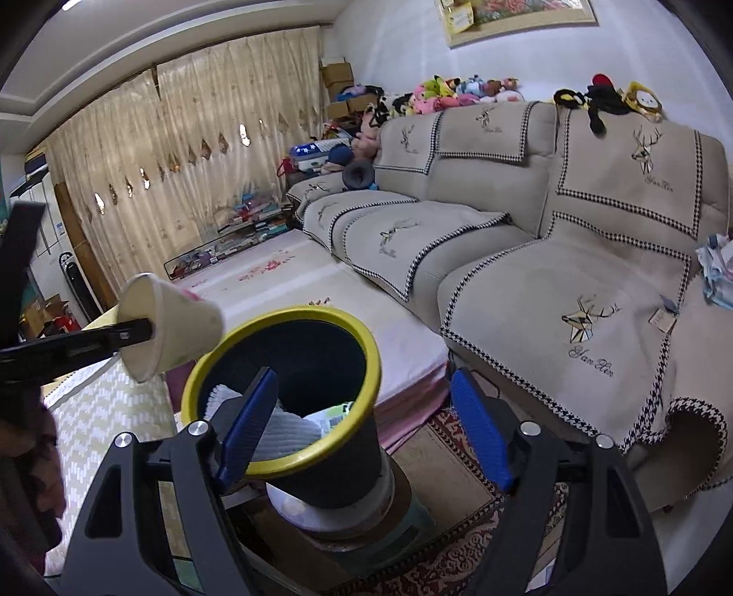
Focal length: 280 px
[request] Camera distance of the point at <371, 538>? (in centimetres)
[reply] Roughly 35cm.
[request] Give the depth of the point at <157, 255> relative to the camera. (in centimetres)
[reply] Roughly 221cm.
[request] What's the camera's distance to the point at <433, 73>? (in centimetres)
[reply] Roughly 135cm.
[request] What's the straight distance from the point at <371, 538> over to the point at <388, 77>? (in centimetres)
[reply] Roughly 258cm.
